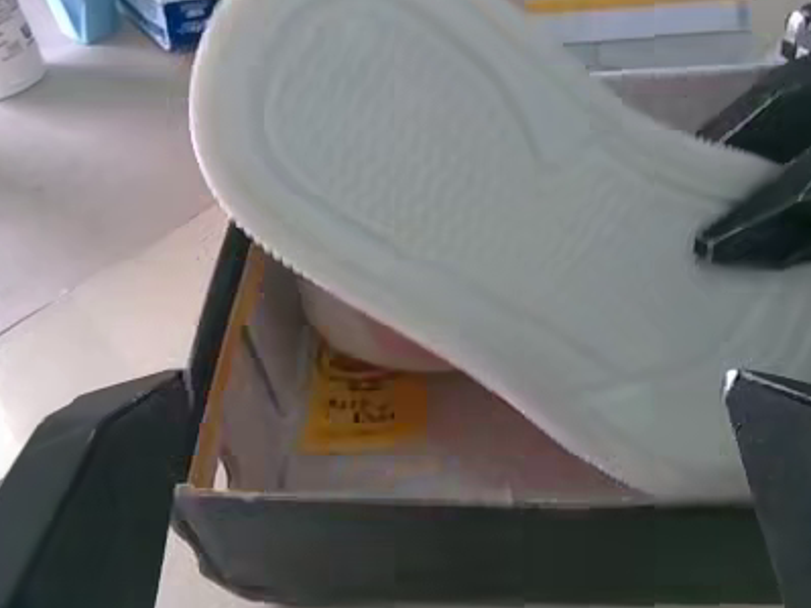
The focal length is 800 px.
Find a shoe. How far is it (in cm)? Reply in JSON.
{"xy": [419, 153], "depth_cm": 15.0}
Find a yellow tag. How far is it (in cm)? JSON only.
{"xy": [364, 407], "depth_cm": 24.5}
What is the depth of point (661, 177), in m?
0.163
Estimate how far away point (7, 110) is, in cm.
40.4
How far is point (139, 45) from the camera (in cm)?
42.9
